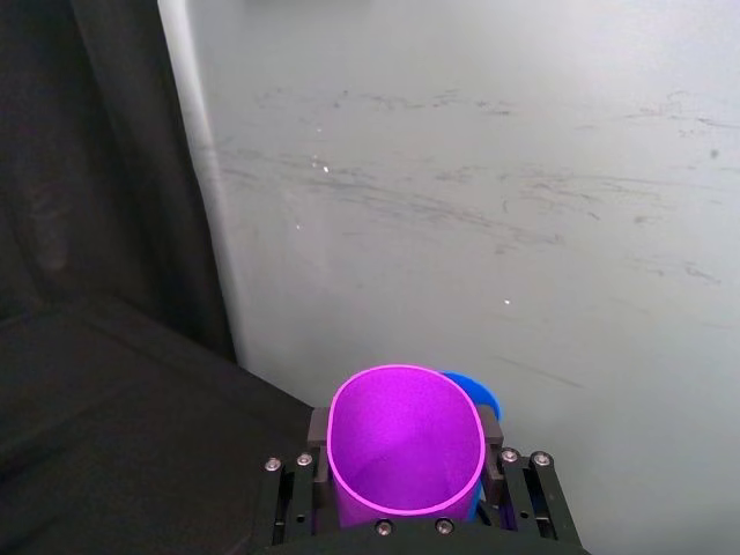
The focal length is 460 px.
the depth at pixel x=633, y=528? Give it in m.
0.60 metres
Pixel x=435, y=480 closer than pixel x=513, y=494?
No
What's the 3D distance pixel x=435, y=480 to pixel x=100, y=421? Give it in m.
0.45 metres
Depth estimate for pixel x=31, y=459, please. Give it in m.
0.44 metres
